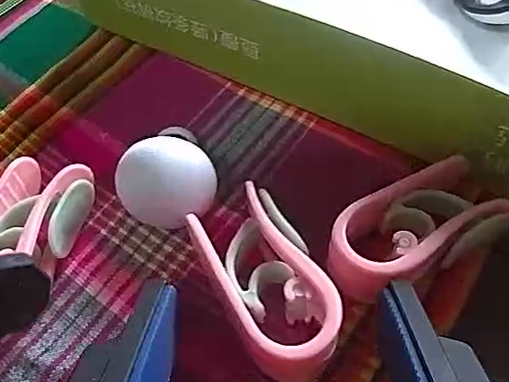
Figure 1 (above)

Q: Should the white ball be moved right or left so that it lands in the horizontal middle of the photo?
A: Right.
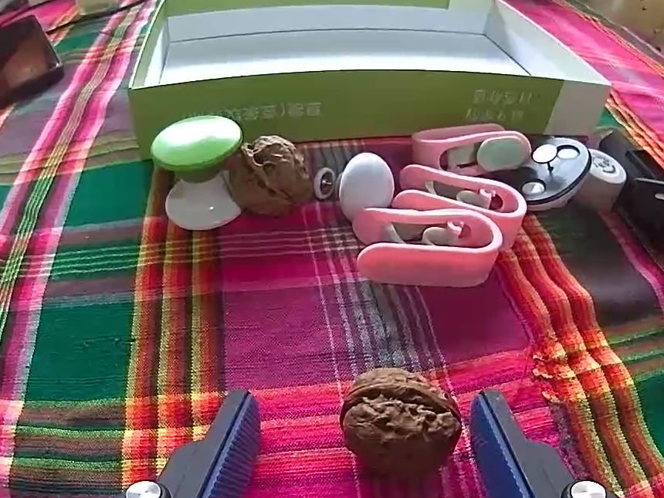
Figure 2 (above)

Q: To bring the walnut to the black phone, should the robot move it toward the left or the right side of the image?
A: Left.
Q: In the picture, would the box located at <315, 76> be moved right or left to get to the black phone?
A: Left.
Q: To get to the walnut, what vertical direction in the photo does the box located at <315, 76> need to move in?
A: Down.
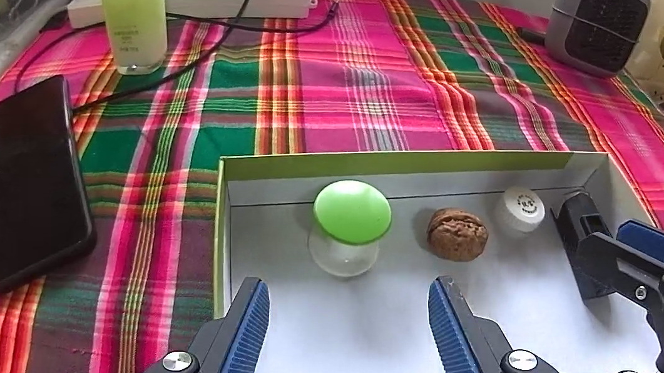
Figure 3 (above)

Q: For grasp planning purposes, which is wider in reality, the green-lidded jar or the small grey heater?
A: The small grey heater.
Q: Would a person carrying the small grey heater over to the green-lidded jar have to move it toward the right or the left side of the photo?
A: Left.
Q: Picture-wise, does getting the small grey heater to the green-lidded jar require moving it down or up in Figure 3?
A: Down.
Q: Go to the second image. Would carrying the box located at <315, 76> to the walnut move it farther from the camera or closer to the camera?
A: Closer.
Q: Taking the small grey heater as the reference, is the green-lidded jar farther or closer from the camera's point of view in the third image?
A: Closer.
